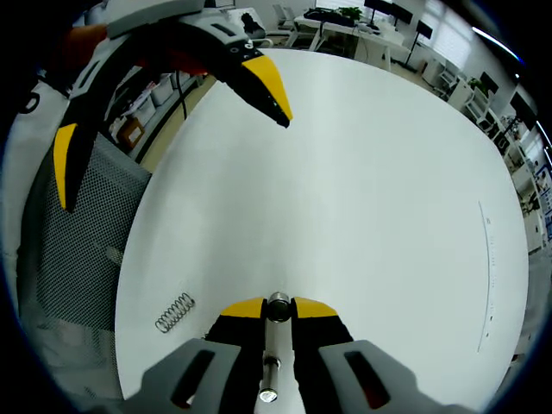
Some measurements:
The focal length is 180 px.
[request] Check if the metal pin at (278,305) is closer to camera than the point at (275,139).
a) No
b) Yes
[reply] b)
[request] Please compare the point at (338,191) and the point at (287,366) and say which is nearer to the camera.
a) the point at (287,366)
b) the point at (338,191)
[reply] a)
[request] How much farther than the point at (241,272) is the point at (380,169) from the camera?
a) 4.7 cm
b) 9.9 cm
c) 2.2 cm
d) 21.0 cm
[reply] a)
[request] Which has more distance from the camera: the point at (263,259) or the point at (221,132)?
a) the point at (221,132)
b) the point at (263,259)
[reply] a)
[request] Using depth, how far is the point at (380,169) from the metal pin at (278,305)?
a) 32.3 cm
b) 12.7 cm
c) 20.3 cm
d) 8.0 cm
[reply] c)
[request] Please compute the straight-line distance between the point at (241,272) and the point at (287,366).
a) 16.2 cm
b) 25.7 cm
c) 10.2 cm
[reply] c)
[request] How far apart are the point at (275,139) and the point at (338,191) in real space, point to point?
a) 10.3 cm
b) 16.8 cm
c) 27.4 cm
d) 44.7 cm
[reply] a)
